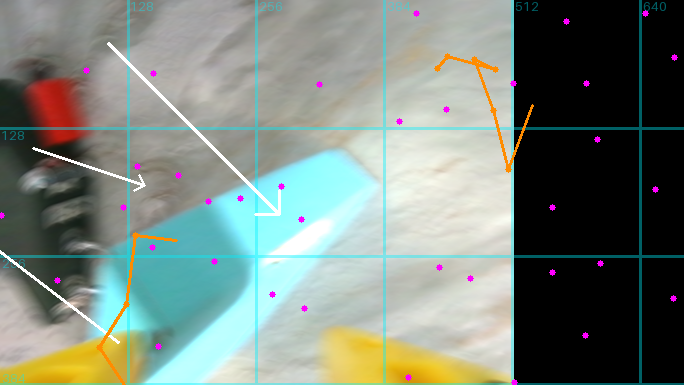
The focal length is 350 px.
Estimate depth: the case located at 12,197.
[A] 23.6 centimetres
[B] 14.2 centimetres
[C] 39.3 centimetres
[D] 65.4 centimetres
[C]
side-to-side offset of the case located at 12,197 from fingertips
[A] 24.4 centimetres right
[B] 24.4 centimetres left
[B]
